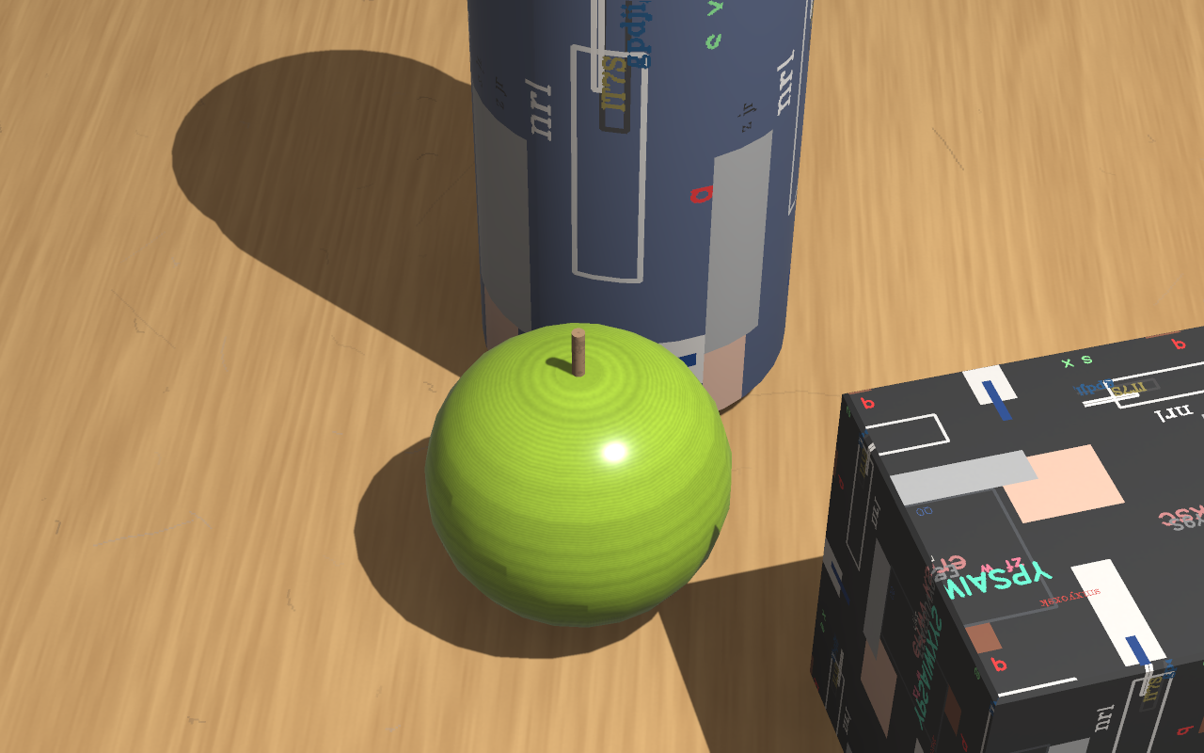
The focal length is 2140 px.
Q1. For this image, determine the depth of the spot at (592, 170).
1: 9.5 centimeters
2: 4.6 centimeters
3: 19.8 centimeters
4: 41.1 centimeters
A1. 4

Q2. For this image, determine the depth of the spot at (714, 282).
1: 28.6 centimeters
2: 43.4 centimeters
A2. 2

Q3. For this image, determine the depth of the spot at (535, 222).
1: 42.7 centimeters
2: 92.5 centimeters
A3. 1

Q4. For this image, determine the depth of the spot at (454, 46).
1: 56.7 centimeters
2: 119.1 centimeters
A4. 1

